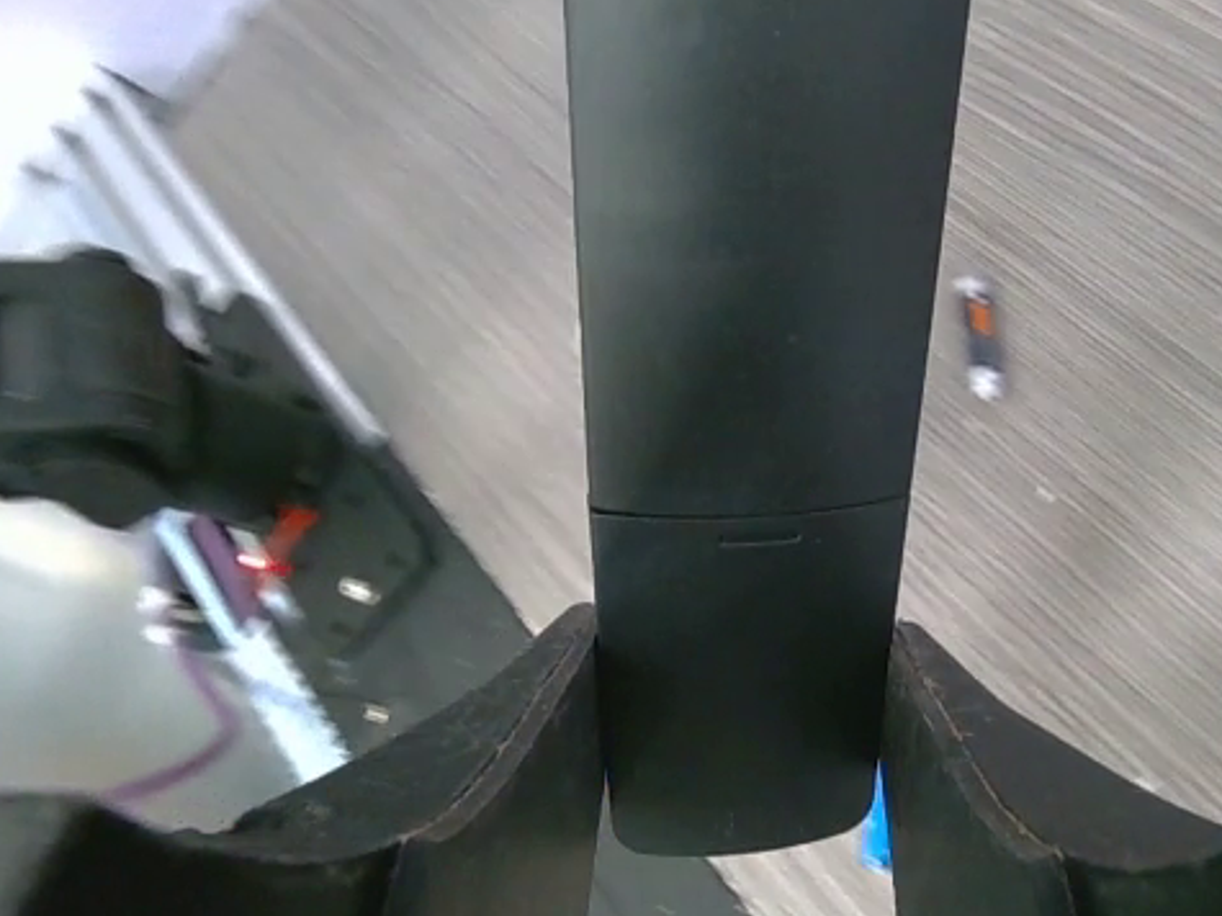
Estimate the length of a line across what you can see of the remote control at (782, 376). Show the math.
Actual size ≈ 3.6 cm
Endpoints: (585, 376), (922, 376)
Size in the image = 922 − 585 = 337 px
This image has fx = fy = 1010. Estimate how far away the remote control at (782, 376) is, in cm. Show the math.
Distance from the camera = focal length × actual size / size in the image = 1010 × 3.6 / 337 = 10.8 cm
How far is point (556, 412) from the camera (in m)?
0.415
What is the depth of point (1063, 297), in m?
0.337
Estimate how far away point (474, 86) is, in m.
0.465
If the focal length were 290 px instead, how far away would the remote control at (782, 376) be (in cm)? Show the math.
Distance from the camera = focal length × actual size / size in the image = 290 × 3.6 / 337 = 3.1 cm
